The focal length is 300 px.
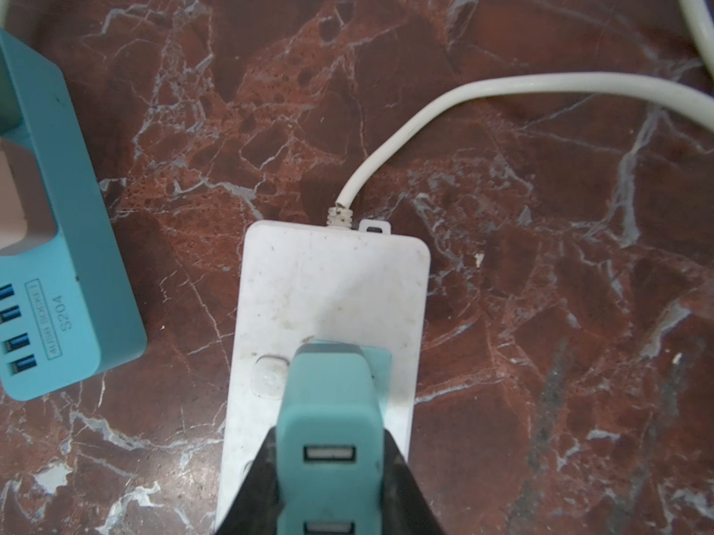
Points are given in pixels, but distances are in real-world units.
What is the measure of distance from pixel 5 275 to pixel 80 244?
3.3 cm

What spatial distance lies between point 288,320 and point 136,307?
0.093 meters

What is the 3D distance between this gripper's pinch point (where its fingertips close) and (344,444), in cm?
2.6

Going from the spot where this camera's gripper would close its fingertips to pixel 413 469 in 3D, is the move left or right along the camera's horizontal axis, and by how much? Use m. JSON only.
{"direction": "right", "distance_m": 0.039}

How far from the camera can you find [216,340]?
0.152 metres

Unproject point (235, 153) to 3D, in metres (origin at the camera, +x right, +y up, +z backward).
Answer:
(-0.064, 0.056, -0.153)

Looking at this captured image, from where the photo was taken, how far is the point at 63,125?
137 mm

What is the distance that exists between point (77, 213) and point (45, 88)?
63 millimetres

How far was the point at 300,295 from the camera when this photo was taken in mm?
124

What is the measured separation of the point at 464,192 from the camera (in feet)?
0.520

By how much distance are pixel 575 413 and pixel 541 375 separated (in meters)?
0.024

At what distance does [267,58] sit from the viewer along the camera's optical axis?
0.154m

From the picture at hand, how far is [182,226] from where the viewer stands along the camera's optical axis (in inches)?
5.97

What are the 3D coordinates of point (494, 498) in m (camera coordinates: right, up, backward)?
(0.067, -0.108, -0.159)

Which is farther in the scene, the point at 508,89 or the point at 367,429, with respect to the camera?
the point at 508,89

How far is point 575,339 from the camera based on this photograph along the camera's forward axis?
16.1 centimetres

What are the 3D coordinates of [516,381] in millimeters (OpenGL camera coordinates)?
(78, -53, -159)

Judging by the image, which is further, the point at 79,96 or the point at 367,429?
the point at 79,96

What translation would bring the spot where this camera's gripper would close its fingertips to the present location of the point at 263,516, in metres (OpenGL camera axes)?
(-0.009, 0.001, 0.031)

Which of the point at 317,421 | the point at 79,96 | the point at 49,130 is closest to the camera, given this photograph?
the point at 317,421

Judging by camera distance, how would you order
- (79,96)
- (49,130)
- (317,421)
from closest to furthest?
(317,421), (49,130), (79,96)

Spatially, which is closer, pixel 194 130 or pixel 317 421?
pixel 317 421

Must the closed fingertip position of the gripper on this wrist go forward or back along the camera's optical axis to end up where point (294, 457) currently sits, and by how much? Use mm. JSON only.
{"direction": "back", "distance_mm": 23}

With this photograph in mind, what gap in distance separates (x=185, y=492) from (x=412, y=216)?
0.181 metres

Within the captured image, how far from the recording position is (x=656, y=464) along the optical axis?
162 millimetres

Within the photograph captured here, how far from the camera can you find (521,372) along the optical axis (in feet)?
0.523

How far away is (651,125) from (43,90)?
29.6 cm
